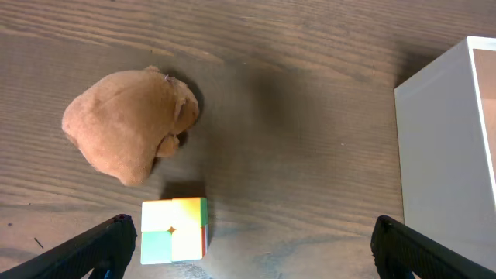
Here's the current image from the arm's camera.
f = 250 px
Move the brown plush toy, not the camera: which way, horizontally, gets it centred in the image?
Right.
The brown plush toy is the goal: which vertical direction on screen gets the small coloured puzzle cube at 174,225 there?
Up.
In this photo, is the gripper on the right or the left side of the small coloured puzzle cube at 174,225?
Right.
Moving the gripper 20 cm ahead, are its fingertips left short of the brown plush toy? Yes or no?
No.
